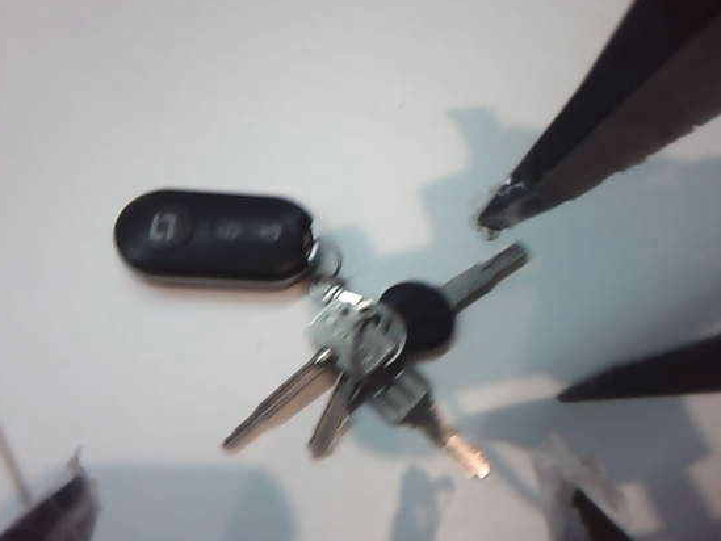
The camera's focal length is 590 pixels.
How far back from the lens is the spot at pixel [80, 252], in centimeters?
I'd say 21.5 centimeters.
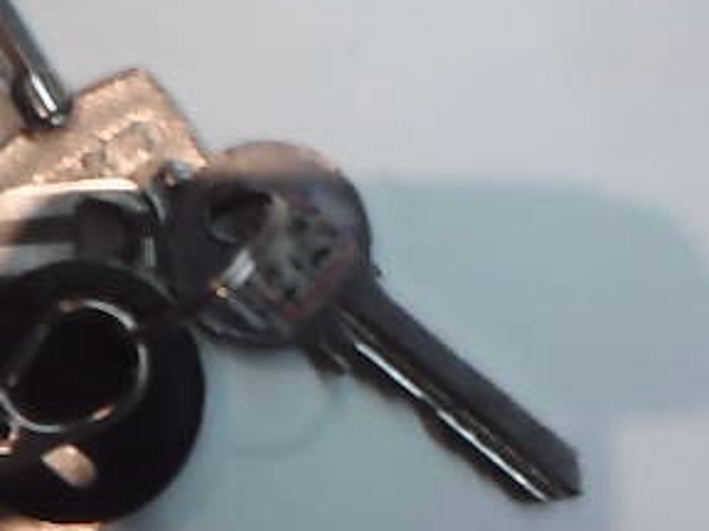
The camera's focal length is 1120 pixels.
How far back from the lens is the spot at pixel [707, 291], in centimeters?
I'd say 13.3 centimeters.
